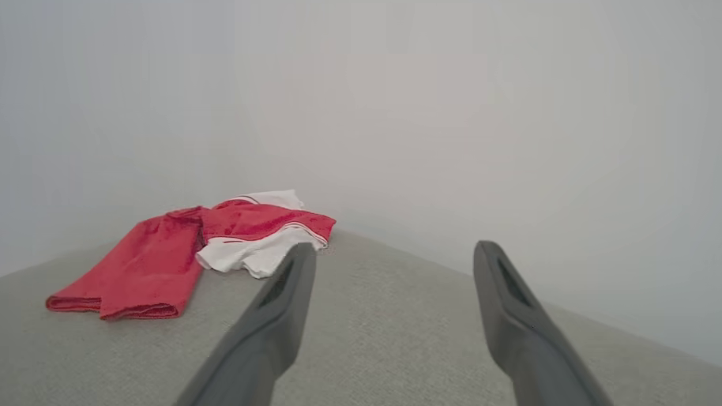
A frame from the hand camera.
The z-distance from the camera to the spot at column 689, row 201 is 45.1 cm.
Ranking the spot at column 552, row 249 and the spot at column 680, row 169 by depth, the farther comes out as the spot at column 552, row 249.
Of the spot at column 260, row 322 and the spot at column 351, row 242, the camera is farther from the spot at column 351, row 242.
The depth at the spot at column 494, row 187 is 58.4 cm.
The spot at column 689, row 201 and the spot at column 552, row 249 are 17.7 cm apart.
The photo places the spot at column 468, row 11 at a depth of 53.6 cm.
